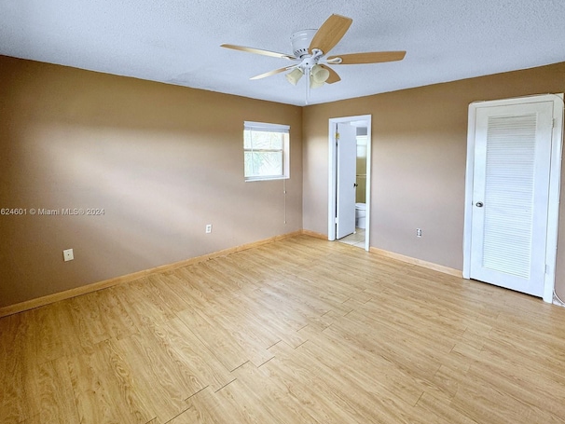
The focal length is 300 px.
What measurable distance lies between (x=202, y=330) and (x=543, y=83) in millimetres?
3901

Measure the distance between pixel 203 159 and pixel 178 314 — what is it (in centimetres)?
211

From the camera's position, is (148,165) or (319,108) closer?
(148,165)

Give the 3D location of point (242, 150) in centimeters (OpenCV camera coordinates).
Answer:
(-60, -93, 453)

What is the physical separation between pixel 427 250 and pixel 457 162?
1.17 metres

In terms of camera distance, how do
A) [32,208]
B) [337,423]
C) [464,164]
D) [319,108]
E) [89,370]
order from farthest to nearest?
[319,108] → [464,164] → [32,208] → [89,370] → [337,423]

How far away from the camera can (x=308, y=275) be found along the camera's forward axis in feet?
12.3

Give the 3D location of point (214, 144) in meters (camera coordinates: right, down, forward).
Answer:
(-0.95, -0.94, 4.19)

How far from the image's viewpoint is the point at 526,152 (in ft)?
9.74

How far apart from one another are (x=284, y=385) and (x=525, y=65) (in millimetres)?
3548

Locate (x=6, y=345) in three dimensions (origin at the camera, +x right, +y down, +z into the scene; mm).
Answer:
(-2148, 1040, 2327)

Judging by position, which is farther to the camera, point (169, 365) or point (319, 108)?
point (319, 108)

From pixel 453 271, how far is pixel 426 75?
2.33m

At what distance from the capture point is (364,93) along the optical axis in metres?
4.19

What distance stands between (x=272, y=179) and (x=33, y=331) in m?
3.52

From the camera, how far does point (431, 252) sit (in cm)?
388

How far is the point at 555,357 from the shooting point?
2.17 metres

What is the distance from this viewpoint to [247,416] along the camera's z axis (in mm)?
1701

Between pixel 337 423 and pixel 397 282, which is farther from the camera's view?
pixel 397 282

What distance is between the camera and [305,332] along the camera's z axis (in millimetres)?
2521

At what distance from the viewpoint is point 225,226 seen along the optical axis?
442 cm

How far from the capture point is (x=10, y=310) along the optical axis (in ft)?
9.21

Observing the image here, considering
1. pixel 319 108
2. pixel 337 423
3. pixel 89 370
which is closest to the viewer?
pixel 337 423
